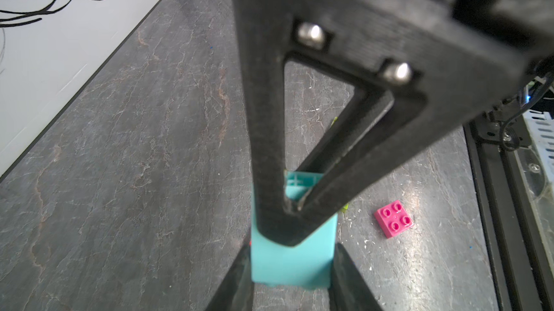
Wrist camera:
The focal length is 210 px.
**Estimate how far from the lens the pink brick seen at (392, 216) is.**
26.3 centimeters

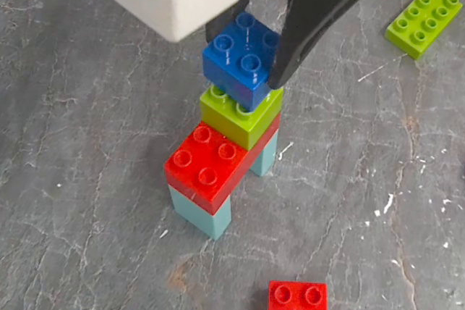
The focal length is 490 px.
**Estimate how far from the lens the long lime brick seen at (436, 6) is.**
37.7 centimeters

